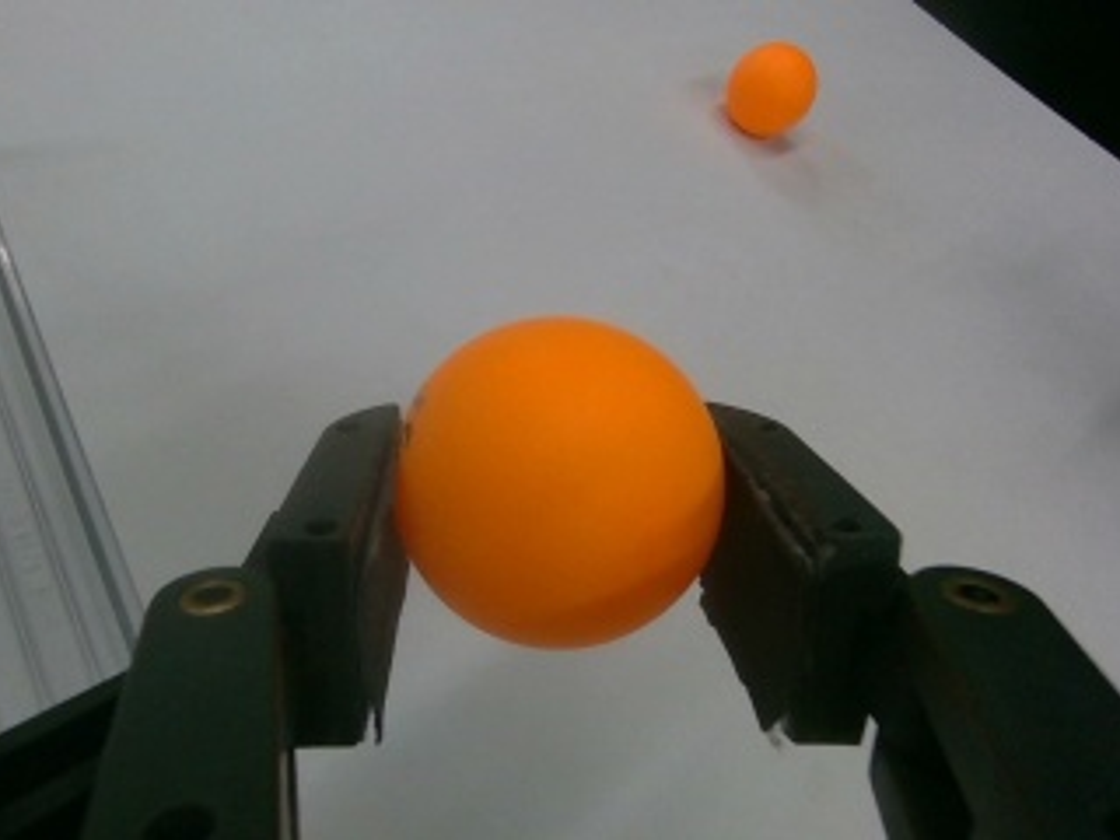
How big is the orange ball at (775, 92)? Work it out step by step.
Physical size: about 3.8 cm
Opposite edges: (742, 59), (801, 118)
Apparent size = sqrt((801 - 742)^2 + (118 - 59)^2) = 83 px
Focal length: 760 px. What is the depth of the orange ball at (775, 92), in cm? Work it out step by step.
Distance = focal length * physical size / apparent size = 760 * 3.8 / 83 = 34.8 cm
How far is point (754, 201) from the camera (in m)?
0.33
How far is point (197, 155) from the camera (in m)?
0.26
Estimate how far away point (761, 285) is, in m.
0.30
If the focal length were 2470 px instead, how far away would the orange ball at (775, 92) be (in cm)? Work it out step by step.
Distance = focal length * physical size / apparent size = 2470 * 3.8 / 83 = 113.1 cm
